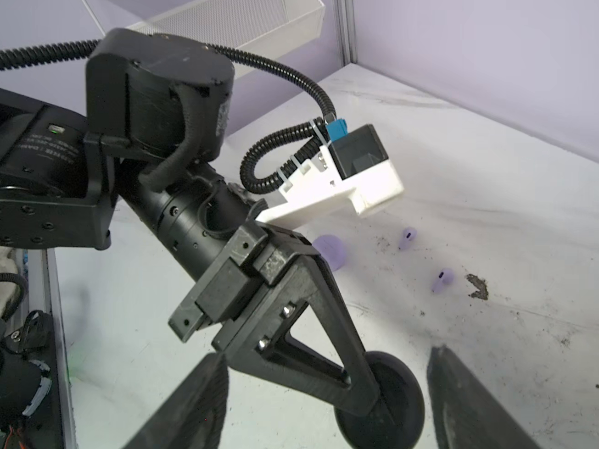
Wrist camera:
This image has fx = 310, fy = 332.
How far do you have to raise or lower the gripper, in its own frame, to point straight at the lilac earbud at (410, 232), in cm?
down: 15.0 centimeters
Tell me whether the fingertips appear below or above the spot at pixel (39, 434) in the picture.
above
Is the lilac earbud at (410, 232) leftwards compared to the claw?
no
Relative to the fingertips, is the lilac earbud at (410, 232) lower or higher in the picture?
higher
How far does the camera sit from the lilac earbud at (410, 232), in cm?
41.6 centimeters
